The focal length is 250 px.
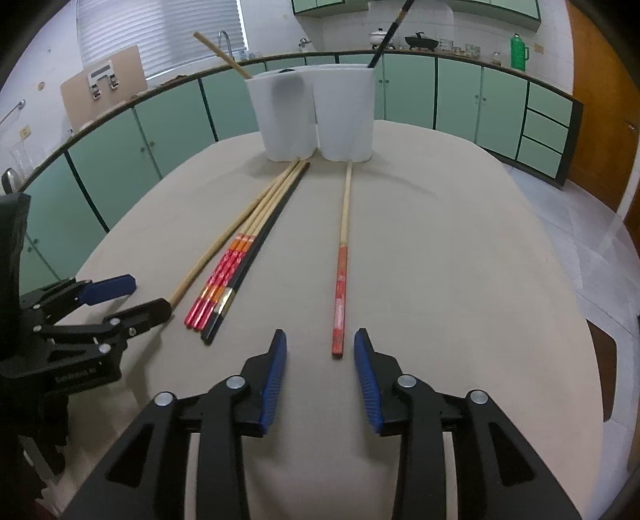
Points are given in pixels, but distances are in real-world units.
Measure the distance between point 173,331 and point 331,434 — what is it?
12.0 centimetres

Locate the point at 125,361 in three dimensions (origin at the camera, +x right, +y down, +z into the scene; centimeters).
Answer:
(-14.1, 6.5, 12.7)

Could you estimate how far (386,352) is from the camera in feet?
0.394

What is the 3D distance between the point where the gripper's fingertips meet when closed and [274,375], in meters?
0.044

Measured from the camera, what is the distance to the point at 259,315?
5.70 inches

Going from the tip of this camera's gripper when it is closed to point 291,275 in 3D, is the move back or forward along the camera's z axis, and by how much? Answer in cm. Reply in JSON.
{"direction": "forward", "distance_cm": 3.4}

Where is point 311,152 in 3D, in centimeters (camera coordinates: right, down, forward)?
(-1.1, -15.3, 28.7)

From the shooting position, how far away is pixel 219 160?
0.346 meters

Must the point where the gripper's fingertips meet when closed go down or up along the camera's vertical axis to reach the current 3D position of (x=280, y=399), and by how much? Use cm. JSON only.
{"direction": "down", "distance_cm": 2.7}

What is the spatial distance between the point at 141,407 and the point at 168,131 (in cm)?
147.6

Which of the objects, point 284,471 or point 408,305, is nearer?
point 284,471

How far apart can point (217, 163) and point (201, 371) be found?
1.087ft

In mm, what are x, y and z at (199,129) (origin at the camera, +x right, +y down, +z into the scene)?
(-731, -861, 1167)

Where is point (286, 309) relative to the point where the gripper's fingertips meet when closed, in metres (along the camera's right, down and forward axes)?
(-0.021, -0.014, 0.017)

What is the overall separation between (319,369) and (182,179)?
0.365 m

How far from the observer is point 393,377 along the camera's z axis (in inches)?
3.24

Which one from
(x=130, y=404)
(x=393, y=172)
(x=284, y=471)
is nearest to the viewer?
(x=284, y=471)

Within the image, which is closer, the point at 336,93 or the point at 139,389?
the point at 139,389

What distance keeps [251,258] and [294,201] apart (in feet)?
0.257

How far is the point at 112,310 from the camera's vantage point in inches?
6.37

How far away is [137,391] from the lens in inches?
4.43

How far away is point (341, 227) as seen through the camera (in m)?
0.186

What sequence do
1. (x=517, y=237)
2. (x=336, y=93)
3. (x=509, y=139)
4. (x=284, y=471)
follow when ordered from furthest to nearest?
(x=509, y=139)
(x=336, y=93)
(x=517, y=237)
(x=284, y=471)

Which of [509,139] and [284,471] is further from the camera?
[509,139]

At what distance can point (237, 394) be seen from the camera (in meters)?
0.070

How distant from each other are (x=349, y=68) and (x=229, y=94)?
4.852 feet

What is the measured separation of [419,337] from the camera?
0.123 meters
